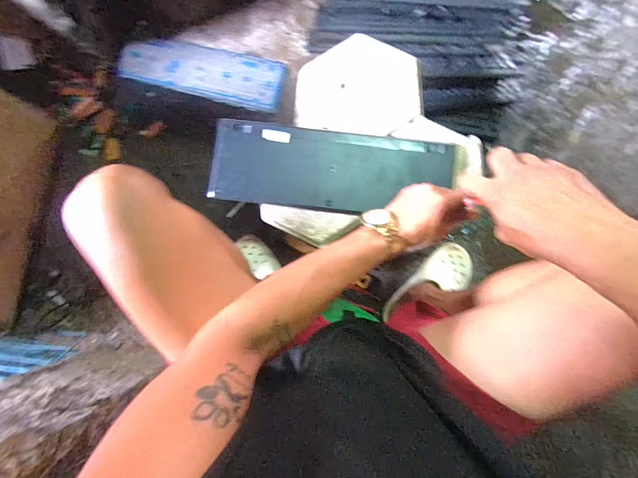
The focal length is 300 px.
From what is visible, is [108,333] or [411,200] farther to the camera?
[108,333]

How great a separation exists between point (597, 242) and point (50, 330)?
1.001m

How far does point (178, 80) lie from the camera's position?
788mm

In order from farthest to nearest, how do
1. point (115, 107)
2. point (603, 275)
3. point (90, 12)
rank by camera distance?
point (115, 107)
point (90, 12)
point (603, 275)

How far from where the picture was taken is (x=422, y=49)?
744mm

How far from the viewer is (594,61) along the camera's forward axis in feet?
2.580

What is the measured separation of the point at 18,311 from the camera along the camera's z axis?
699 millimetres

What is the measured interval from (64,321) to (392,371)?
785mm

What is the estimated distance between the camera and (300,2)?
79.1 cm

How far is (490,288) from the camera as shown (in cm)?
44.2

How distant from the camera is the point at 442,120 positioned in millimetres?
768

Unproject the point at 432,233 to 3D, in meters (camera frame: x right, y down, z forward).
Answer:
(0.154, -0.008, 0.407)

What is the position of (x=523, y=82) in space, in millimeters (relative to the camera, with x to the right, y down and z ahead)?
(522, -399, 765)

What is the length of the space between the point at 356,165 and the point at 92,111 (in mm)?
747

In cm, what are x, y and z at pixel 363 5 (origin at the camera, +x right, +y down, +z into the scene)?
(10.8, -56.7, 72.7)

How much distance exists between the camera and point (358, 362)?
0.422 metres

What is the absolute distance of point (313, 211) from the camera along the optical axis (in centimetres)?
51.8

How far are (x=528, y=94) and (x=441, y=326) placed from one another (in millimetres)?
688

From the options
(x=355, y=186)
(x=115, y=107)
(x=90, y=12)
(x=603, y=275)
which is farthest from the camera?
(x=115, y=107)

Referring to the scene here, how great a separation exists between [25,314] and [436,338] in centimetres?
90.2

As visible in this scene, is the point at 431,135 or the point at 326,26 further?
the point at 326,26

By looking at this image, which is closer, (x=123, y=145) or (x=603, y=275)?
(x=603, y=275)

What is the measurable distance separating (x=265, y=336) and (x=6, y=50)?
3.406ft
